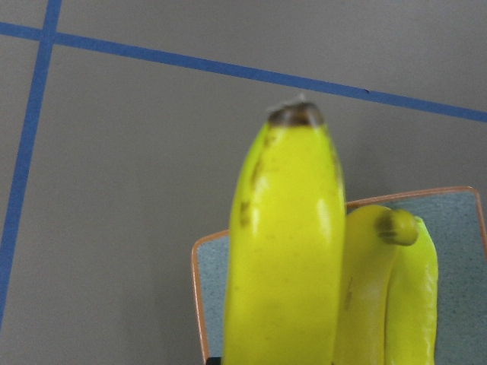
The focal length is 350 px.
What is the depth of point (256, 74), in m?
0.30
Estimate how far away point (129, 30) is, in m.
0.29
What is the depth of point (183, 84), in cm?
29.0
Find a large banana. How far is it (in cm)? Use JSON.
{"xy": [288, 208], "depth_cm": 11.4}
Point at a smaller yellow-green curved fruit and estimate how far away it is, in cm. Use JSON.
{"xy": [413, 285], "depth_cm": 22.7}
